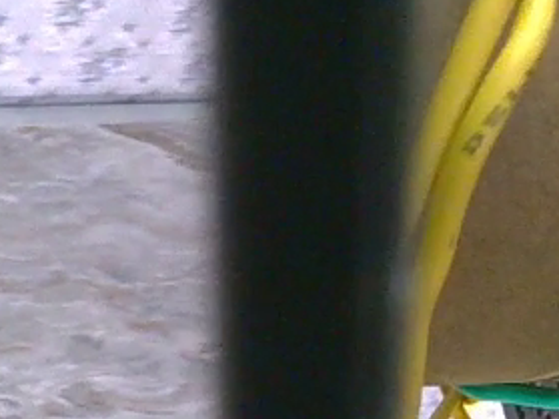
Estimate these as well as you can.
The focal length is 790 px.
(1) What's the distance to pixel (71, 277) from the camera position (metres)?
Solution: Approx. 0.569 metres
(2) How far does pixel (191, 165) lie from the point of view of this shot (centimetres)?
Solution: Approx. 71.9 centimetres
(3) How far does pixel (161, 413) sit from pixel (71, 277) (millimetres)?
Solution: Approx. 119 millimetres
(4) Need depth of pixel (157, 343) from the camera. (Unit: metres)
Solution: Approx. 0.588 metres
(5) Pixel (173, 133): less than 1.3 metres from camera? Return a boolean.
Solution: True
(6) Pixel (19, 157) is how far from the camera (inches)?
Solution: Approx. 23.6 inches
